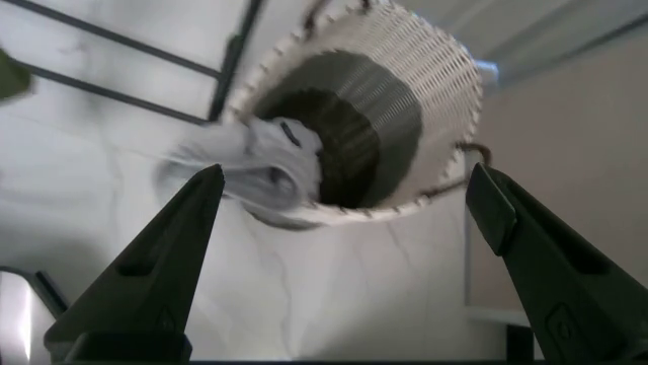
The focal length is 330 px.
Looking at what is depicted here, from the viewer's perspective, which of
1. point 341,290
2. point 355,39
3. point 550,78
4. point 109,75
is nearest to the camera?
point 355,39

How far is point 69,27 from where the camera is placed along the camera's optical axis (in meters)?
0.742

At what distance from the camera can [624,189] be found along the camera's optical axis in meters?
0.817

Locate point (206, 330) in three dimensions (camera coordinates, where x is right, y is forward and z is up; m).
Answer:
(-0.265, 0.742, -0.336)

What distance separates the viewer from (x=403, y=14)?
0.583m

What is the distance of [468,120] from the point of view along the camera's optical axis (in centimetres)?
61.2

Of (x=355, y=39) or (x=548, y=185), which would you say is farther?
(x=548, y=185)

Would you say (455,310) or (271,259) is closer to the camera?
(271,259)

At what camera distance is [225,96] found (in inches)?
32.68

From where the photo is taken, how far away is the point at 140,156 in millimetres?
762

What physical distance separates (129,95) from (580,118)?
1232 mm

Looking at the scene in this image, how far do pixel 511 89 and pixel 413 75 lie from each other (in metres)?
0.677

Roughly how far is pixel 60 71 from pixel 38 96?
0.235 ft

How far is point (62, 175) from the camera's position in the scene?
0.691 meters

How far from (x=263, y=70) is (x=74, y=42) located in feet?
1.959

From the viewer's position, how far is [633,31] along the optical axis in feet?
3.044

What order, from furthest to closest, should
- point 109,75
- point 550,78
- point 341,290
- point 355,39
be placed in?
point 550,78
point 341,290
point 109,75
point 355,39

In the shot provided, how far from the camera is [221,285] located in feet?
2.549

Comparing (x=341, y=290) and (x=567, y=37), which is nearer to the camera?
(x=341, y=290)

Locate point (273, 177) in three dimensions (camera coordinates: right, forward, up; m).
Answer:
(-0.054, 0.369, 0.005)

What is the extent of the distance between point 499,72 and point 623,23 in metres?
0.397

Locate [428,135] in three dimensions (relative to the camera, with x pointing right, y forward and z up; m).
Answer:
(0.229, 0.704, 0.101)

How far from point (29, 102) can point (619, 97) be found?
1.449 metres
